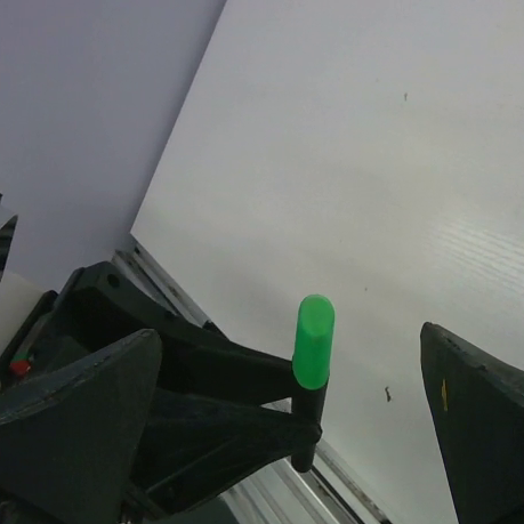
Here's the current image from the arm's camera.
The distance from the fingertips to the green cap at pixel column 316, row 316 is 39 millimeters.
